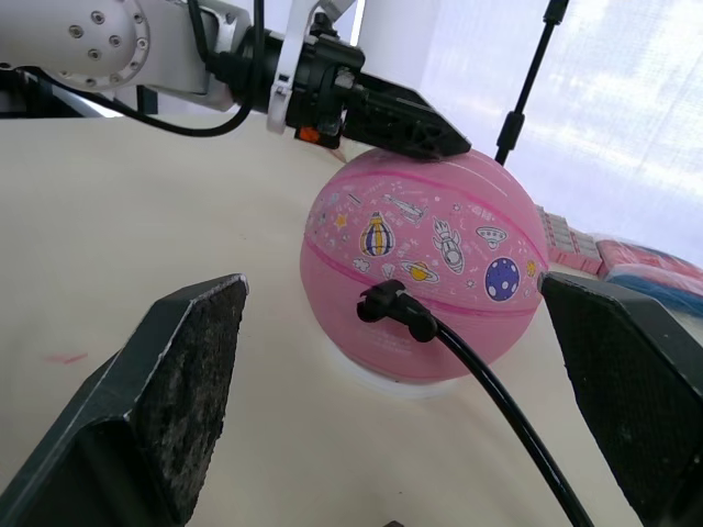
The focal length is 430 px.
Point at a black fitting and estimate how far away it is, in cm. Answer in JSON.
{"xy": [387, 299], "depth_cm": 21.0}
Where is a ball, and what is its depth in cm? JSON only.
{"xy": [450, 227], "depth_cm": 24.1}
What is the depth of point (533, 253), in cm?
25.3
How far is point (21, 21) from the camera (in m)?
0.200
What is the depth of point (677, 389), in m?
0.060
